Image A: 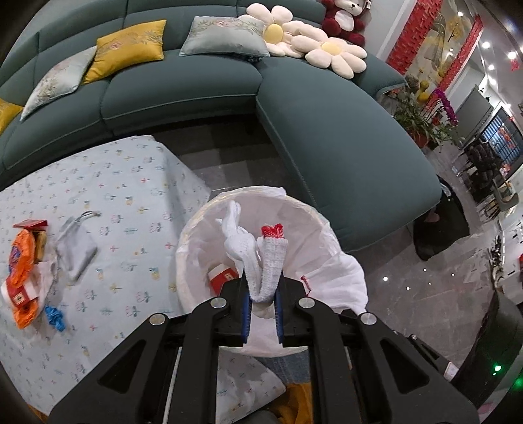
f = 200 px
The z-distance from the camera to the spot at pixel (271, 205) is 34.5 cm.
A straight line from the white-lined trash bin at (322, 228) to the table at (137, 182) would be 33.3 cm long.
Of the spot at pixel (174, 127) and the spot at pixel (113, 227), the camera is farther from the spot at pixel (174, 127).
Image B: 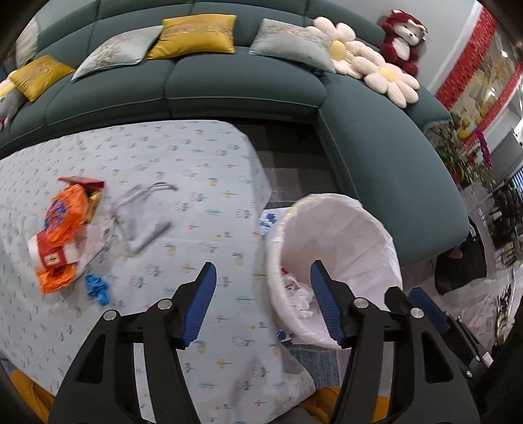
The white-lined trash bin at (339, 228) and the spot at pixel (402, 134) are 69.1 cm apart.
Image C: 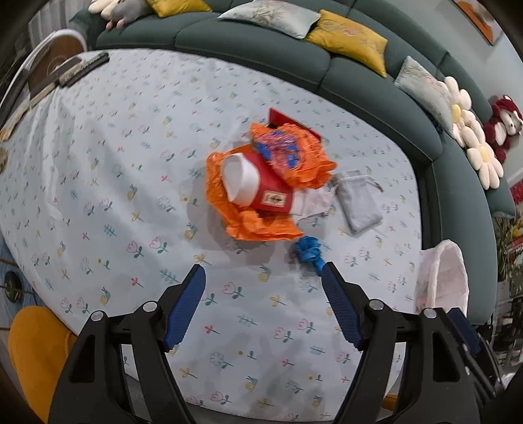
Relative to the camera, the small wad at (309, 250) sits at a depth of 22.4 cm.
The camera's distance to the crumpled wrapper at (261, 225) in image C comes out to 18.4 cm.
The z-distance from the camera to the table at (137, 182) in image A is 31.1 cm.
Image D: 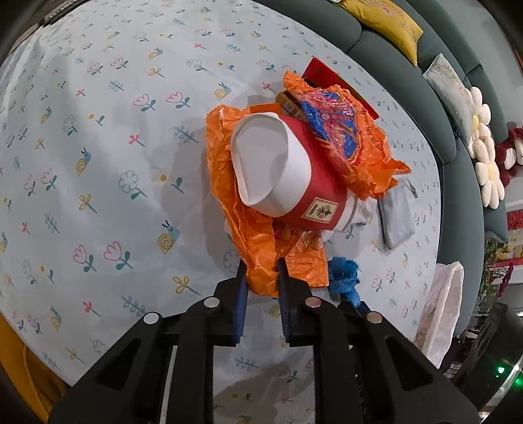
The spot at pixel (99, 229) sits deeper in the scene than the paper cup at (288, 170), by 2.1 cm.
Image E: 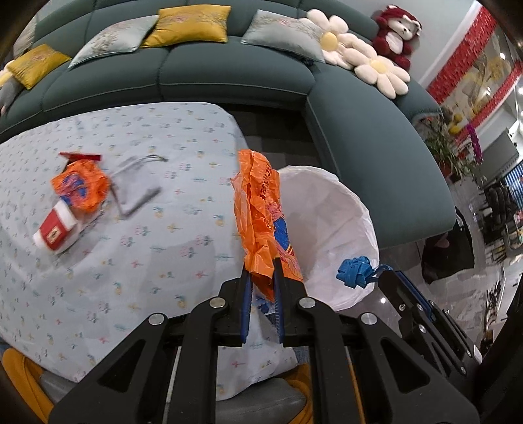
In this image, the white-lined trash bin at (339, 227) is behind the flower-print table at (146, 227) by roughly 15.1 cm.
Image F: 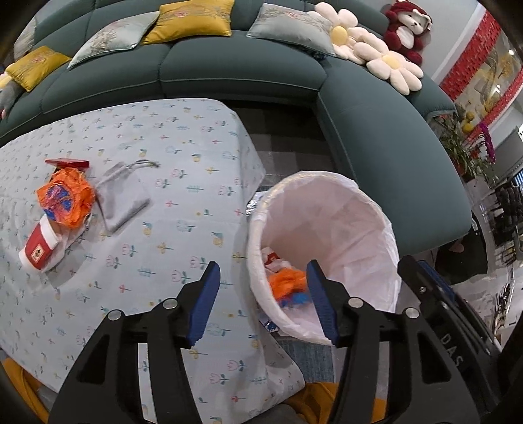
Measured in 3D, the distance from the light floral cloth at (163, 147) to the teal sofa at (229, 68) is 55.5 cm.
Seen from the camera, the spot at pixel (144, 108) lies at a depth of 33.2 cm.
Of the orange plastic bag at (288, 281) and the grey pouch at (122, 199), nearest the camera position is the grey pouch.
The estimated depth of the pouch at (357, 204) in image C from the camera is 28.9 cm.
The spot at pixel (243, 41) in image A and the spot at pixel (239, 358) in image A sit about 116.3 cm from each other.
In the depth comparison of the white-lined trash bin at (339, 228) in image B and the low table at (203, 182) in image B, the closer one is the low table.
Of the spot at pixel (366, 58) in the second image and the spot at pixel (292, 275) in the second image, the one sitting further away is the spot at pixel (366, 58) in the second image.
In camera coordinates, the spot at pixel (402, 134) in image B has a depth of 70.2 cm.
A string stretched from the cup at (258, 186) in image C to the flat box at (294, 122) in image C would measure 14.2 cm.
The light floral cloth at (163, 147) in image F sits 29.7 cm from the camera.
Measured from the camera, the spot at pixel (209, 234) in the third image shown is 22.7 cm away.
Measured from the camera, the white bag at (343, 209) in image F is 35.0 cm away.
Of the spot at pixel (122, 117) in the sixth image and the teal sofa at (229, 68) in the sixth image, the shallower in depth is the spot at pixel (122, 117) in the sixth image.
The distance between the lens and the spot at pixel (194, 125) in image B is 39.5 cm.
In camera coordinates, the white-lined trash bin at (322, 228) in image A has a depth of 32.0 cm.
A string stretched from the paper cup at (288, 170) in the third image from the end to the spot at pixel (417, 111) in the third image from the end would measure 85.1 cm.
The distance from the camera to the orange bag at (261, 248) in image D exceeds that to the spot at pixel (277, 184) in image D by 2.2 cm.
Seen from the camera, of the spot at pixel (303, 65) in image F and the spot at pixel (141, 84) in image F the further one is the spot at pixel (303, 65) in image F.
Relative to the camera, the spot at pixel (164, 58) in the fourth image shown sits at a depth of 14.4 cm.
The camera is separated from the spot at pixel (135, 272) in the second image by 23.1 cm.
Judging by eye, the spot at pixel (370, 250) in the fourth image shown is 19.1 cm from the camera.
